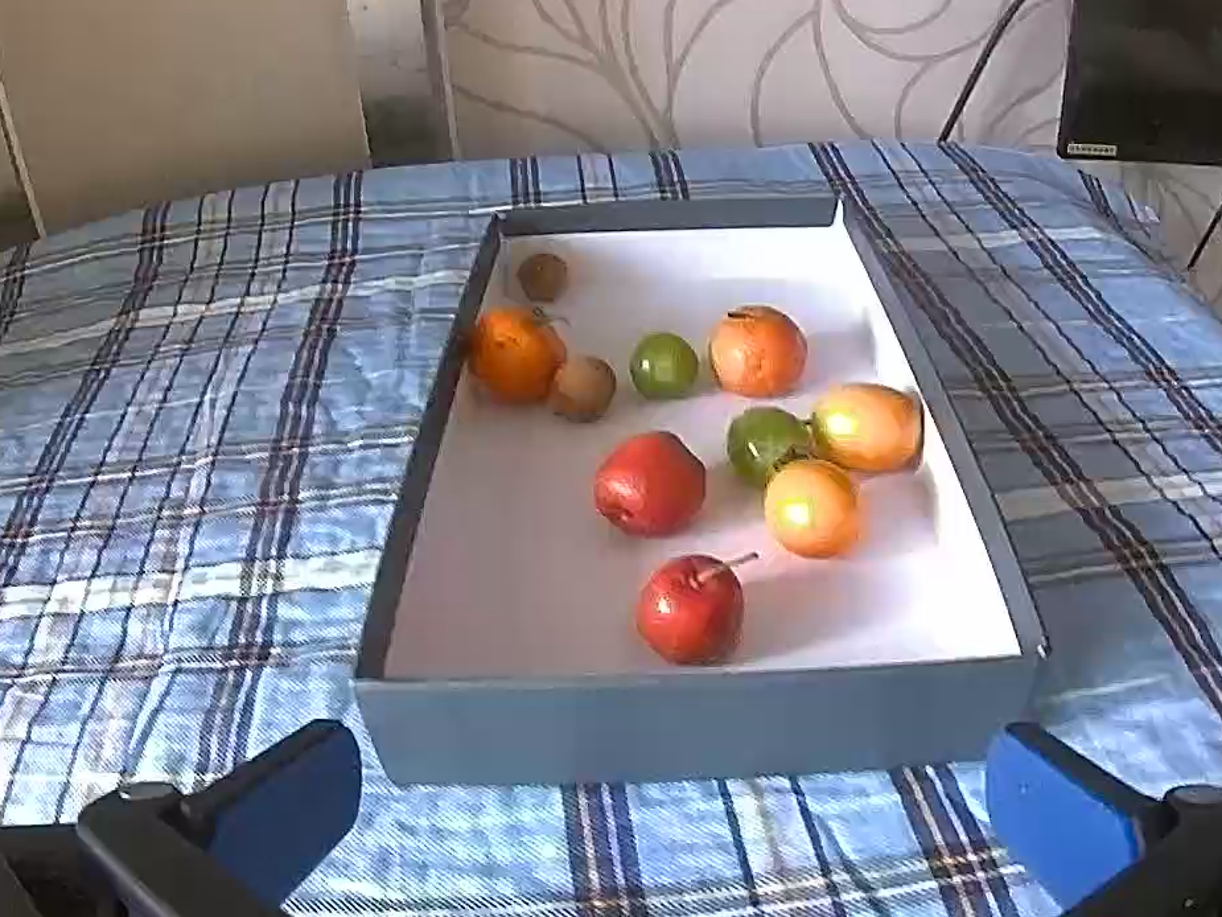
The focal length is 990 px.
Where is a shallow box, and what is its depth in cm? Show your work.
Location: (485, 515)
Edge pixels: (397, 503), (981, 476)
Size in pixels = sqrt((981 - 397)^2 + (503 - 476)^2) = 585 px
Physical size: about 17.7 cm
Distance = focal length * physical size / size in pixels = 990 * 17.7 / 585 = 30.0 cm
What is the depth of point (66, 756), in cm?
25.5
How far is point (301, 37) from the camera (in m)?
0.580
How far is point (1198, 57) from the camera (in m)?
0.611
